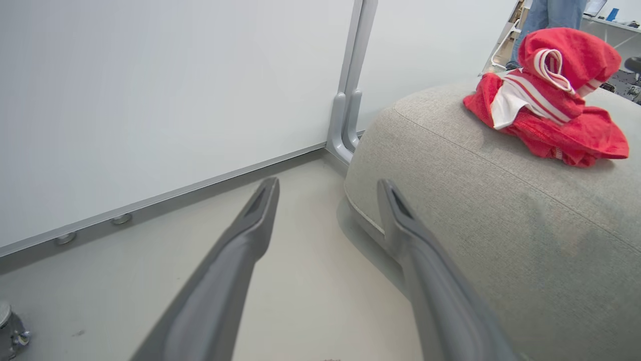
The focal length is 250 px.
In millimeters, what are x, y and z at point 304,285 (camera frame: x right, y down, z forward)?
(-33, 229, 489)

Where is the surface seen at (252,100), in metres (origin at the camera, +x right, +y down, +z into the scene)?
(-0.149, -0.151, 0.522)

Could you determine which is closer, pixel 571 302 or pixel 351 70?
pixel 571 302

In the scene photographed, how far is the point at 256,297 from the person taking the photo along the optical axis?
45.5 cm

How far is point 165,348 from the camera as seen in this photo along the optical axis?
48mm

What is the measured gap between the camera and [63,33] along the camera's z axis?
286mm

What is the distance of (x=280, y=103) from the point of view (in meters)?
0.572

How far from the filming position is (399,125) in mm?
413

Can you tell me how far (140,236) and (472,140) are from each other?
2.149ft

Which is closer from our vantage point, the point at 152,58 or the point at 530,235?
the point at 530,235

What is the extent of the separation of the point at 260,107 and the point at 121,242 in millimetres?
408

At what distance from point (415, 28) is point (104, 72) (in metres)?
0.764

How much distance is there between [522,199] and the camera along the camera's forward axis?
0.303 m

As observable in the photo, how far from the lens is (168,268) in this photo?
1.534ft

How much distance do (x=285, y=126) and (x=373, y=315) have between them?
0.465 m

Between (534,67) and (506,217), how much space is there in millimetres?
189

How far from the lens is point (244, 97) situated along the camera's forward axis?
0.504 m

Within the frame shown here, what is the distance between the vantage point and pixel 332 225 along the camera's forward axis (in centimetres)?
61.5

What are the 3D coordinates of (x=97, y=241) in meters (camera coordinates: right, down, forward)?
(-0.464, 0.147, 0.482)

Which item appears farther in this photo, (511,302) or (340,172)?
(340,172)

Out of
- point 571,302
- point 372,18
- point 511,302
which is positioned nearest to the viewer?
point 571,302

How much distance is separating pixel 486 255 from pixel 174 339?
1.297ft

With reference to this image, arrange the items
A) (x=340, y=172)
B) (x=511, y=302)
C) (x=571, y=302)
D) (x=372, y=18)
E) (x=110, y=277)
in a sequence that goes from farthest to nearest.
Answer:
(x=340, y=172) > (x=372, y=18) > (x=110, y=277) > (x=511, y=302) > (x=571, y=302)
